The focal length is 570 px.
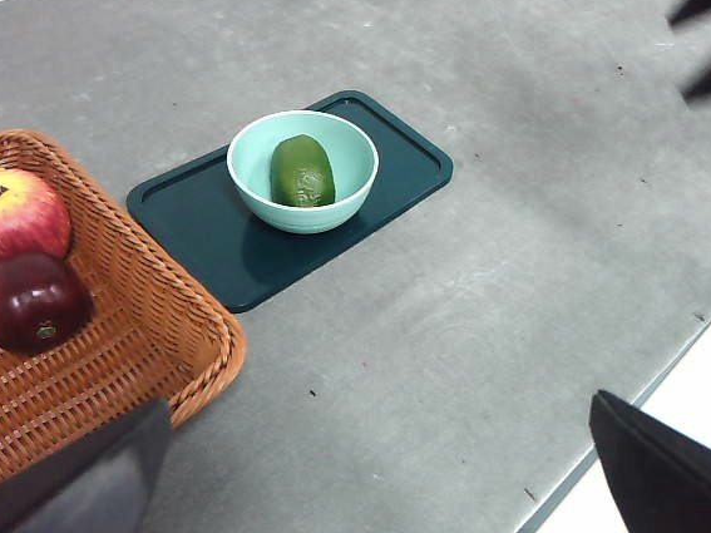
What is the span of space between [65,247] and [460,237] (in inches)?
12.23

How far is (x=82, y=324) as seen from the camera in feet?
1.322

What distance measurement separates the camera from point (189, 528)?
0.344 meters

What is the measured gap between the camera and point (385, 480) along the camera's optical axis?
36.4 cm

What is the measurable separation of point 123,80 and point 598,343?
527mm

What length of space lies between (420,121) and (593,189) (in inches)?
7.33

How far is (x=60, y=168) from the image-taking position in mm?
439

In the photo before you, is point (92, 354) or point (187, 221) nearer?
point (92, 354)

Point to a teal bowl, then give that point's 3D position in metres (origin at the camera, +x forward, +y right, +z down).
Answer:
[350, 196], at (0.447, -0.004, -0.055)

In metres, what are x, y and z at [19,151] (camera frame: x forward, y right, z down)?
(0.457, -0.259, -0.089)

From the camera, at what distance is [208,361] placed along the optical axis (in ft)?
1.223

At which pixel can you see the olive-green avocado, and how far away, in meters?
[301,173], 0.464 meters

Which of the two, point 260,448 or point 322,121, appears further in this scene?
point 322,121

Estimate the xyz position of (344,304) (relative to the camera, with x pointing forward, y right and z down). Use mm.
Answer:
(447, -9, 30)

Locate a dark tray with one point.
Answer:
(200, 222)

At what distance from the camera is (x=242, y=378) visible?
0.404 m

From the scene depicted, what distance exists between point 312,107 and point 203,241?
20.2cm

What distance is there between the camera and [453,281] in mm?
464

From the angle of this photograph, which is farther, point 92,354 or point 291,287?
point 291,287

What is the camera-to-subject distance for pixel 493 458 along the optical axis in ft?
1.230
